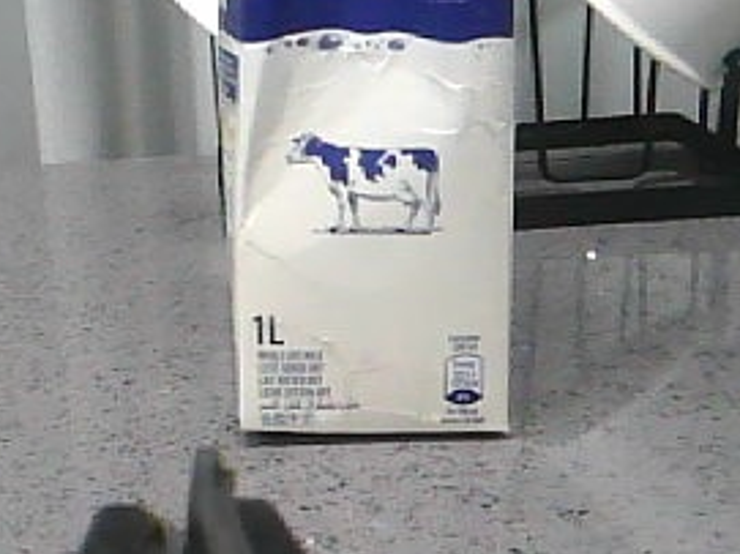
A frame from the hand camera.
Input: the depth at the surface at [312, 124]?
Output: 343 millimetres
Input: When you look at this picture and think about how far things are from the camera, which would you say is nearer, the surface at [94, 538] or the milk at [372, 72]?
Output: The surface at [94, 538]
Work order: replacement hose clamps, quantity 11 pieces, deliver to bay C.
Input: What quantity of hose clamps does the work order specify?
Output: 11 pieces
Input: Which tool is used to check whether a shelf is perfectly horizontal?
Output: A spirit level
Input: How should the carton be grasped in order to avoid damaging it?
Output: Gently, by its sides, without squeezing.
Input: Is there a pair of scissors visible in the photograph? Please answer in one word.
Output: No
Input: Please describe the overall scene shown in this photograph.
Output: A white and blue carton with a picture of a cow stands upright on a speckled grey surface. Behind it are a black wire rack and some white objects that are only partly in view. Dark gripper parts are visible at the bottom edge of the image.
Input: How far from the milk at [372, 72] is the surface at [380, 522]?
Output: 112 millimetres
Input: What distance is there between the surface at [312, 124] and the surface at [572, 522]?
Output: 117 millimetres
